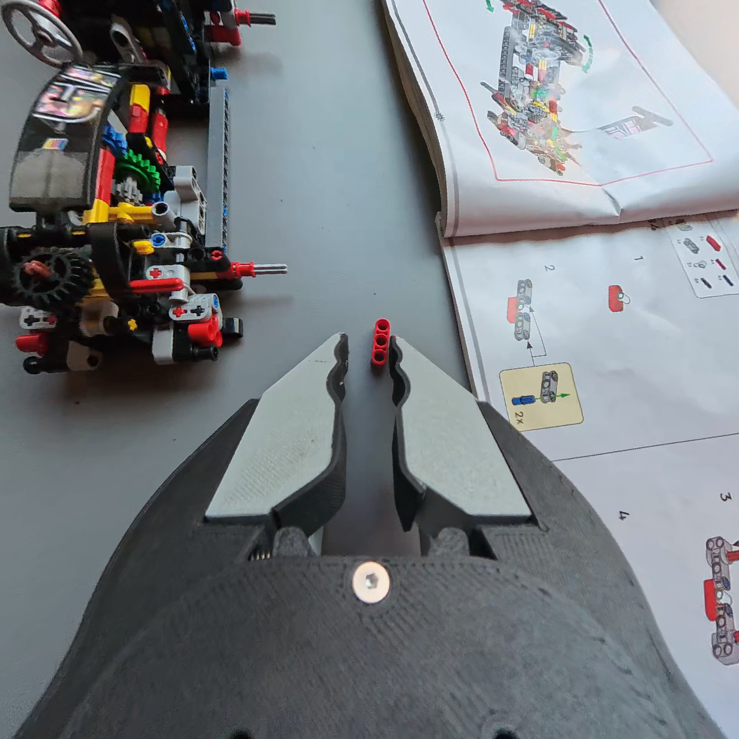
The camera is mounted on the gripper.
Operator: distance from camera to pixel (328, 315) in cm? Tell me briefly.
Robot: The camera is 15.9 centimeters from pixel (328, 315).
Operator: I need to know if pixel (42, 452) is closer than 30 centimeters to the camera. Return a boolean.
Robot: true
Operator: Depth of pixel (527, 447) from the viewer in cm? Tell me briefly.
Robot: That's 8.0 centimeters.
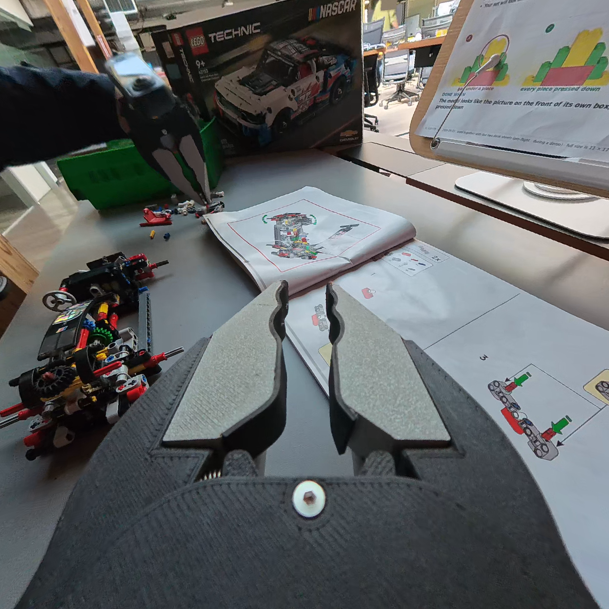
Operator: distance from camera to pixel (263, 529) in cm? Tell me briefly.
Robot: The camera is 4.5 centimeters from pixel (263, 529).
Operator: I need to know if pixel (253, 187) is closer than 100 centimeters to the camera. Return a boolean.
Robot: true
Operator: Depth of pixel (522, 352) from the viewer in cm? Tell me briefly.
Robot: That's 19.1 centimeters.
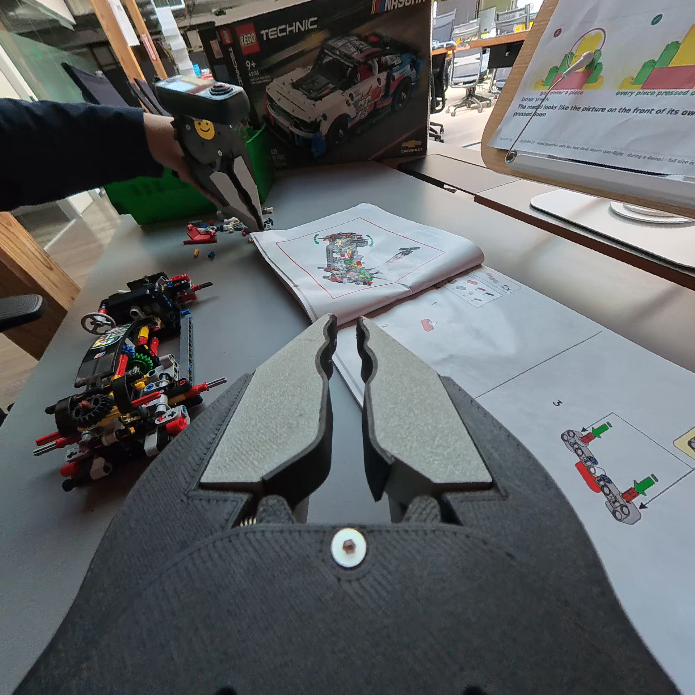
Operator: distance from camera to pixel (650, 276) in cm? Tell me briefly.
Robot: The camera is 26.2 centimeters from pixel (650, 276).
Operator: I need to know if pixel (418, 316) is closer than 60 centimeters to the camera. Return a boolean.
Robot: true
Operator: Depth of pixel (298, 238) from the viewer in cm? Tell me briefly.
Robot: That's 41.0 centimeters.
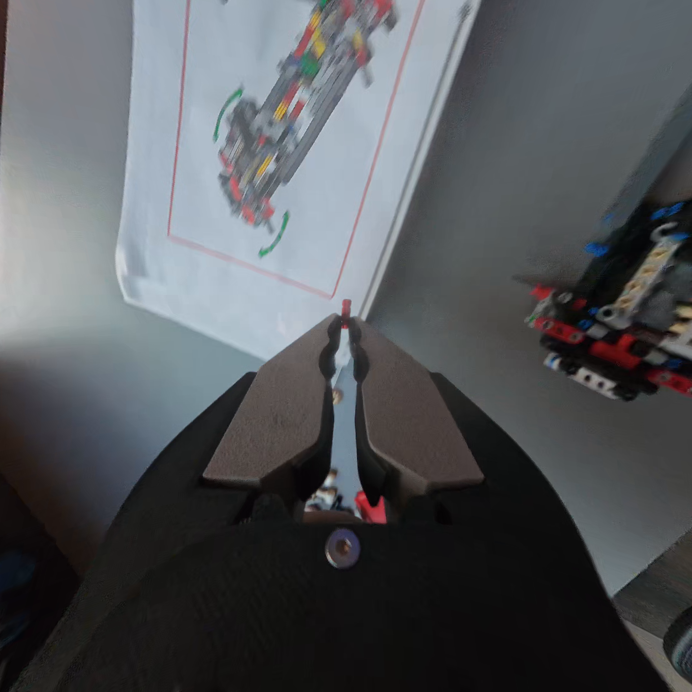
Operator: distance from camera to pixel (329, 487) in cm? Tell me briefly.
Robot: The camera is 24.5 centimeters from pixel (329, 487).
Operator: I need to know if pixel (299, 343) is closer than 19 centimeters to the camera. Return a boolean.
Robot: true
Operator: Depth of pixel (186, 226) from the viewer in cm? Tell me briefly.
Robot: That's 20.8 centimeters.
